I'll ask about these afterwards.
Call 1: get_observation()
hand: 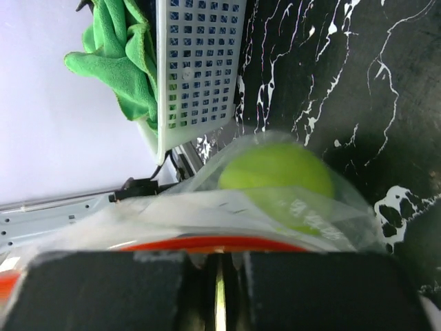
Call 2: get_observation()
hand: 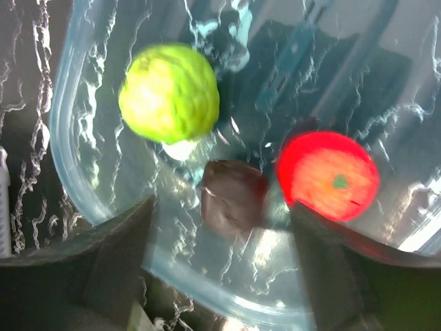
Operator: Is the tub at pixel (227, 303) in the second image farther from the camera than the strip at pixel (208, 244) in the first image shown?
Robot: yes
